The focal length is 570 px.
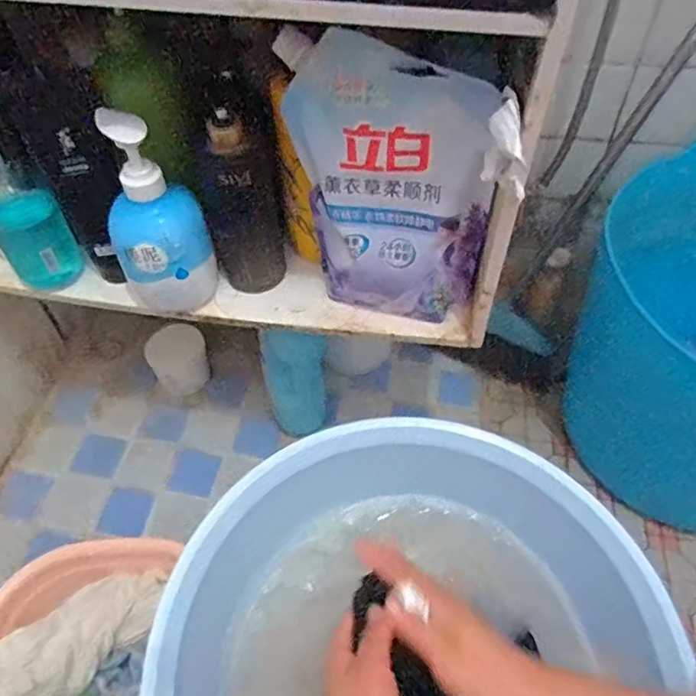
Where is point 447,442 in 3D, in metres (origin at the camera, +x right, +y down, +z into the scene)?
(0.094, 0.089, 0.534)

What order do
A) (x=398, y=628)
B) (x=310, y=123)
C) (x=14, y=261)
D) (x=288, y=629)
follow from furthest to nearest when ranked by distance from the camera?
(x=14, y=261) > (x=288, y=629) > (x=310, y=123) > (x=398, y=628)

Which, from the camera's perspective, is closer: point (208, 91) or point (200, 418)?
point (208, 91)

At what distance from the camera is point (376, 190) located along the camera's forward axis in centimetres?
48.9

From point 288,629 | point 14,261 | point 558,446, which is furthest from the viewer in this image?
point 558,446

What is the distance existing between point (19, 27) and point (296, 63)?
21.7 centimetres

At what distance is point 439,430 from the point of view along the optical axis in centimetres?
53.1

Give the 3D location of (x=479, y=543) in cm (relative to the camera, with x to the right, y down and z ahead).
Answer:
(12.9, 19.2, 55.7)

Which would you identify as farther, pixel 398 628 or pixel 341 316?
pixel 341 316

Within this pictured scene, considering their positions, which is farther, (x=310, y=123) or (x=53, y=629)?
(x=53, y=629)

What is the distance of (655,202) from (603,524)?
0.545m

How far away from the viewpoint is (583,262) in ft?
3.066

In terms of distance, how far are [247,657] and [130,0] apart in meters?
0.510

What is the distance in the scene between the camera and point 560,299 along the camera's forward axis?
36.62 inches

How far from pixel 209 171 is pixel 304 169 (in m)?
0.094

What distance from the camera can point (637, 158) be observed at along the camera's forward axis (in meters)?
0.812

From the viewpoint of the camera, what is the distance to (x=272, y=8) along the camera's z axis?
1.132ft

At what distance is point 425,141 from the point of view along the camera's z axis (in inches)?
17.86

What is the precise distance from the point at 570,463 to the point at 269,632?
55.5 cm

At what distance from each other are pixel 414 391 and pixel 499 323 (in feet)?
0.584

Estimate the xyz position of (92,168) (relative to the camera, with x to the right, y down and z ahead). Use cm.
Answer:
(-23.1, -16.2, 51.4)

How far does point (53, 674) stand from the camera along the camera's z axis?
593 mm

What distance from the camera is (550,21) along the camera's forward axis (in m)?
0.317
